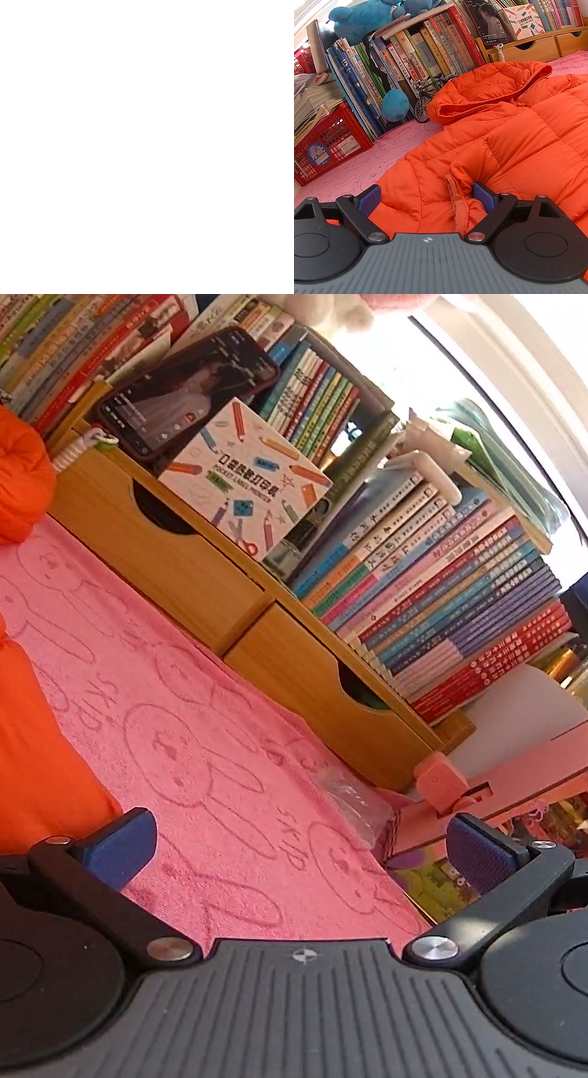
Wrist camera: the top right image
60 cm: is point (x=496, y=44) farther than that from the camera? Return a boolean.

false

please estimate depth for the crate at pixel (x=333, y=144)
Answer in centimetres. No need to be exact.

The camera is separated from the crate at pixel (x=333, y=144) by 40 cm.

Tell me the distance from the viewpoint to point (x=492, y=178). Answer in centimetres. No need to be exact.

The range from the camera to point (x=492, y=178) is 14 cm.

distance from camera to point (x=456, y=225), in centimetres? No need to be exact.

From the viewpoint of this photo, point (x=456, y=225) is 11 cm away.

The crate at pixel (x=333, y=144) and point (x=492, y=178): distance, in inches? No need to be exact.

The crate at pixel (x=333, y=144) and point (x=492, y=178) are 17 in apart.

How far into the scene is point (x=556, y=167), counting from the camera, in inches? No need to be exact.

Point (x=556, y=167) lies at roughly 4 in from the camera.

